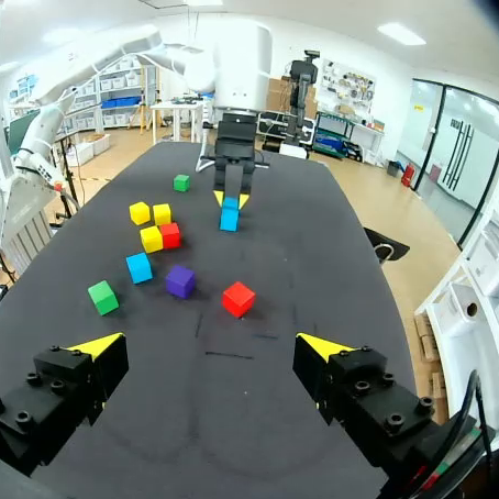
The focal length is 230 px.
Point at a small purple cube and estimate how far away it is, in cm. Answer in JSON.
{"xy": [181, 279], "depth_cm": 30.4}
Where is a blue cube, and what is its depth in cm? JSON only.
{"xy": [140, 266], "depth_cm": 31.8}
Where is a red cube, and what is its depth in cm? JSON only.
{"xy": [237, 299], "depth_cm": 29.0}
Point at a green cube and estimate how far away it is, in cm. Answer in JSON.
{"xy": [100, 291], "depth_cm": 27.5}
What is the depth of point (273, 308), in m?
0.312
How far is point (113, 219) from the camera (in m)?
0.446
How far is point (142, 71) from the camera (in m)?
3.219
